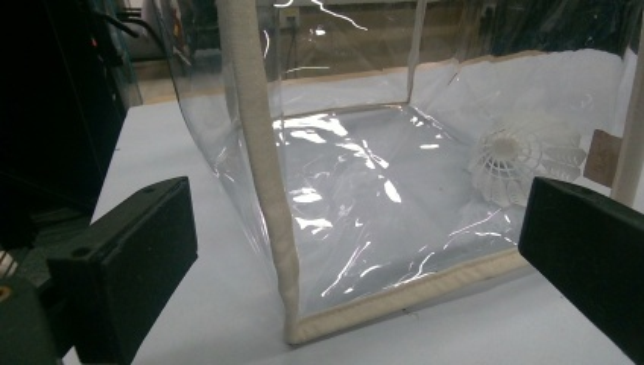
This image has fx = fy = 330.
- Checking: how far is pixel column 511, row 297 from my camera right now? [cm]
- Roughly 15.8 centimeters.
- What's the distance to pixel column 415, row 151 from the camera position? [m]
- Estimated at 0.295 meters.
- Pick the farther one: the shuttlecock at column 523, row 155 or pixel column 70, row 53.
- Pixel column 70, row 53, I'd say.
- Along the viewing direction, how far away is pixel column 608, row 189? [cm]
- The depth is 20.0 centimeters.
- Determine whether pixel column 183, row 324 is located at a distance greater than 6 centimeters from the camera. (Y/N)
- Y
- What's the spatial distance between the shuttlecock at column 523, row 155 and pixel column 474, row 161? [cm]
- I get 5.0 centimeters.
